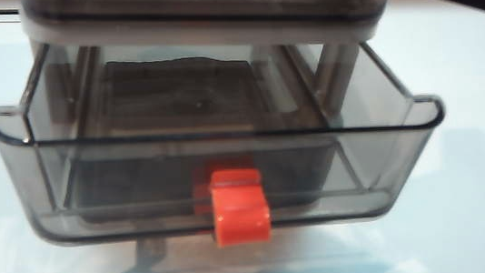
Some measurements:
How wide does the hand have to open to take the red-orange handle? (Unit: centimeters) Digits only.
1.7
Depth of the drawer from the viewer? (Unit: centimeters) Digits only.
14.2
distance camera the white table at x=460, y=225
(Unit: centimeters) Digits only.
23.9
